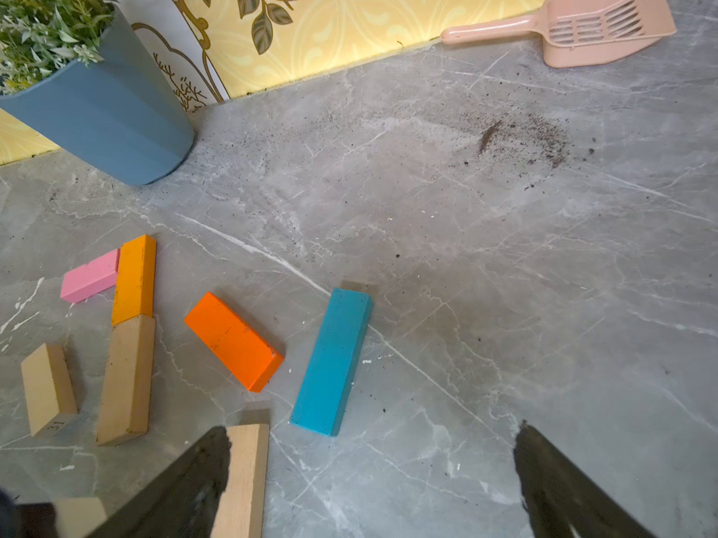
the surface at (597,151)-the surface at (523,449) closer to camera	The surface at (523,449)
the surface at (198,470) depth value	8.1 centimeters
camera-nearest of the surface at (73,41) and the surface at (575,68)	The surface at (73,41)
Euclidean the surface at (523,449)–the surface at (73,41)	38.5 centimeters
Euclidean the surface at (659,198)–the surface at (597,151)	5.6 centimeters
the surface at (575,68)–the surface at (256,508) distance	43.1 centimeters
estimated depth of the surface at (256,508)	18.1 centimeters
